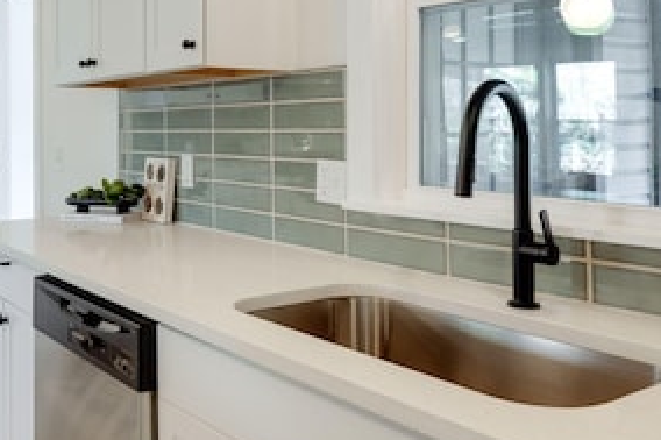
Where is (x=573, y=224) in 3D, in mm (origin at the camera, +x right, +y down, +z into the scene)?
(468, 2, 1591)

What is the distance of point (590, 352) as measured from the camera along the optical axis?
1.37 metres

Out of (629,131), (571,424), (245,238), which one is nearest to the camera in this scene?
(571,424)

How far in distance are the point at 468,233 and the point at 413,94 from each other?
15.5 inches

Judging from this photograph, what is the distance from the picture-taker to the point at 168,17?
203cm

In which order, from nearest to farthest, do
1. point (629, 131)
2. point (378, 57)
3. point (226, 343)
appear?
point (226, 343) → point (629, 131) → point (378, 57)

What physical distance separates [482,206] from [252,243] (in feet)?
2.44

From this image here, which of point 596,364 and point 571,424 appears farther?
point 596,364

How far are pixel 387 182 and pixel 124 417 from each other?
849mm

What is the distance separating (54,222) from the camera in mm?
2587

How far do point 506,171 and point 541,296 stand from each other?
344mm

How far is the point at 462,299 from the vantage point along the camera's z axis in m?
1.58

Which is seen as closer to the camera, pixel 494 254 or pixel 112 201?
pixel 494 254

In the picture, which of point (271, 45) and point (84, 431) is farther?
point (271, 45)

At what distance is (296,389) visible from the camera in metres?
1.20

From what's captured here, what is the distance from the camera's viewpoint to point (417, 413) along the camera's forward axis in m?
0.99

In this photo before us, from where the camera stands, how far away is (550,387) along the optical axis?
1.44 metres

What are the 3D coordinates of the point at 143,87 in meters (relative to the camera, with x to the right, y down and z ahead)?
(-0.72, -0.51, 2.72)

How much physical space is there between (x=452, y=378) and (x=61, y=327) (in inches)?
36.1

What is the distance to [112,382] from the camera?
1601 mm

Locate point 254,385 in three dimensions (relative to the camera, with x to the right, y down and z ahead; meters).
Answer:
(-0.13, 0.27, 1.27)

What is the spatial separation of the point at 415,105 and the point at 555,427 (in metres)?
1.11

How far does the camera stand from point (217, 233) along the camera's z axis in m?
2.40
